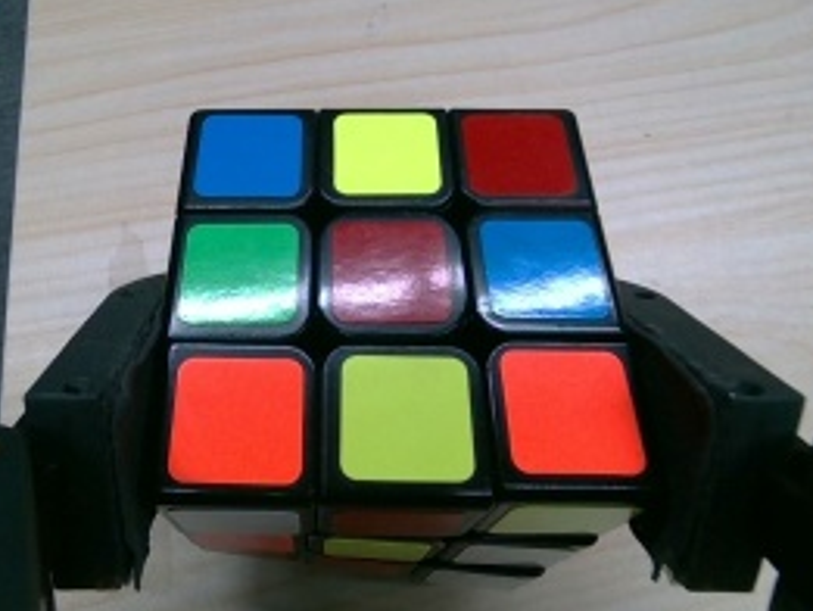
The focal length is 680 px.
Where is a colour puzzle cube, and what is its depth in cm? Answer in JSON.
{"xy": [403, 422], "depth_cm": 6.9}
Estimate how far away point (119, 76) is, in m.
0.207
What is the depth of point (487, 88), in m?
0.197
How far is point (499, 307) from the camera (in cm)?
7.6
